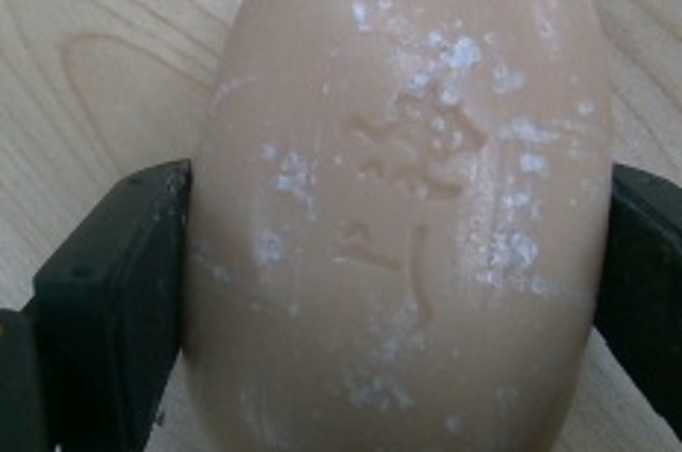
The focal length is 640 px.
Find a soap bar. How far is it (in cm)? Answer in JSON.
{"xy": [395, 227], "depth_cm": 6.9}
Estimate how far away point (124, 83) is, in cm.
10.9
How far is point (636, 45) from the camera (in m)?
0.109
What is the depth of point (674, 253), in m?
0.071
